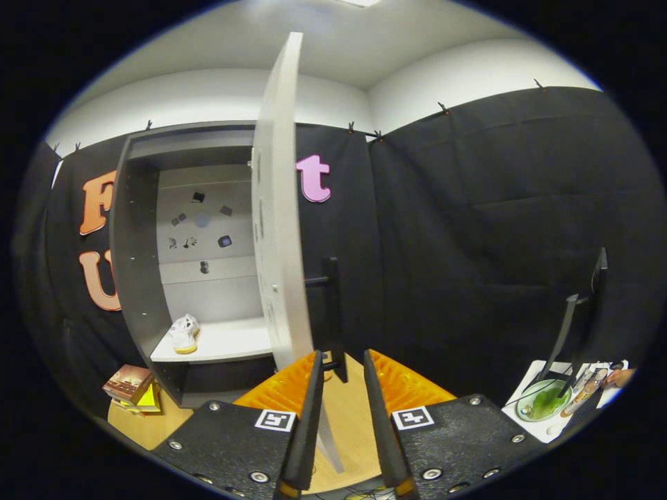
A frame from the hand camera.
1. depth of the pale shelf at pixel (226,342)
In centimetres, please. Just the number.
50.0
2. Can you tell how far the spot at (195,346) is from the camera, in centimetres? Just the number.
43.3
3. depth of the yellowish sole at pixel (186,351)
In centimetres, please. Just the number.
39.4
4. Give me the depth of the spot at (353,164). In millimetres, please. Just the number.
1145
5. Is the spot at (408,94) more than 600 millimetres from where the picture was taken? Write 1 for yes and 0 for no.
1
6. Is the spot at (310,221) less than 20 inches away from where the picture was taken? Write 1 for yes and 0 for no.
0
